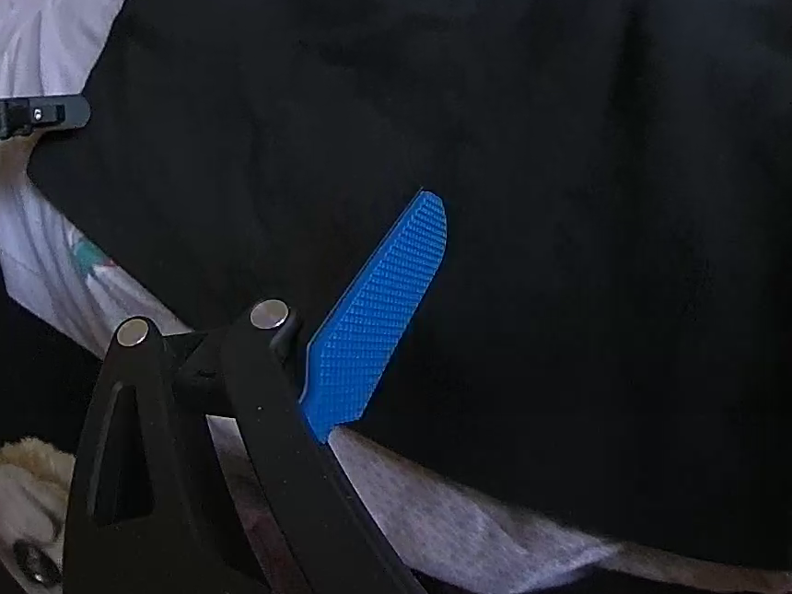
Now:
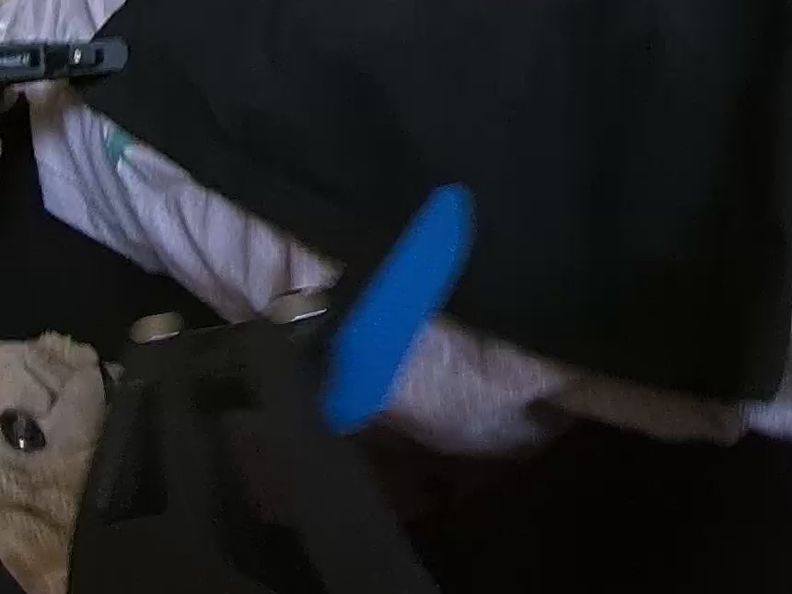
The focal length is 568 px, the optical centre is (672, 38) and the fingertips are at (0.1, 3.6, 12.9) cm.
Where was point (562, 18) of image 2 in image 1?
[581, 205]
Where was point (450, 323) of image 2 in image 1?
[480, 497]
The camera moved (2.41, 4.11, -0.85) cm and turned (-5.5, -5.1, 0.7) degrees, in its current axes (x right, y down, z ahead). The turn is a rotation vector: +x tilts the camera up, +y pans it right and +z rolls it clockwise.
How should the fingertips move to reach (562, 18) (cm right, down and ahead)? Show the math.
Same point in image 1: (581, 205)
Lens distortion: small
With the camera's turn undone = (581, 205) rotated by (5.5, 5.1, -0.7) degrees = (635, 147)
Parallax in y = 147 - 18 = 129 px
Pixels from centre = 147 - 38 = 109 px
Depth = (focal length * move down - pixels from centre * move ahead) / parallax = (568 * 4.11 - 109 * (-0.85)) / 129 = (2334.48 - (-92.65)) / 129 = 2427.13 / 129 = 18.8 cm
Right of the camera = (x - centre x) * depth / focal length = (562 - 672) * 18.8 / 568 = -3.6 cm
Down from the camera = (y - centre y) * depth / focal length = (18 - 38) * 18.8 / 568 = -0.7 cm
Offset = (right, down, depth) - fingertips = (-3.6, -0.7, 18.8) - (0.1, 3.6, 12.9) = (-3.7, -4.3, 5.9) cm
Would closing now pinch that exact spot? no
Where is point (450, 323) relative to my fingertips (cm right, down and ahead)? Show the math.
Same point in image 1: (480, 497)
Lens distortion: too large to triangulate
Depth ≈ 14.4 cm
Right of the camera ≈ -6.6 cm
Down from the camera ≈ 8.5 cm
Offset = (right, down, depth) - fingertips = (-6.6, 8.5, 14.4) - (0.1, 3.6, 12.9) = (-6.7, 4.9, 1.5) cm
Would closing now pinch that exact spot? no
